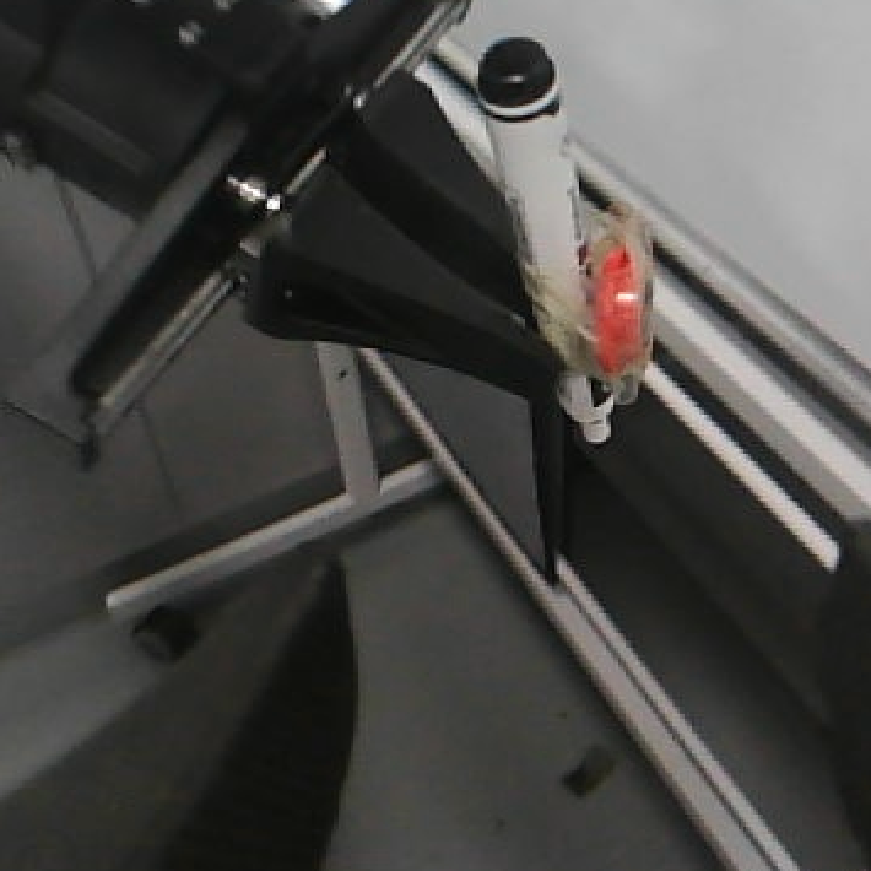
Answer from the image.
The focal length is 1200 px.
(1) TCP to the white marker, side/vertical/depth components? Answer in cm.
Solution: Left by 1 cm / up by 3 cm / forward by 10 cm.
